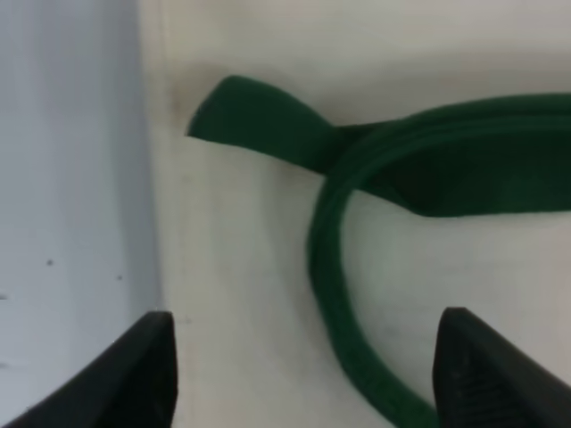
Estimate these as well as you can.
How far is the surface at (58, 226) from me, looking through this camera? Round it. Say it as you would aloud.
Twenty-six centimetres

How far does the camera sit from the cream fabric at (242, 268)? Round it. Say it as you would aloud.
Twenty-five centimetres

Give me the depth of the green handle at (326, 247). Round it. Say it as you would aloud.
Twenty-four centimetres

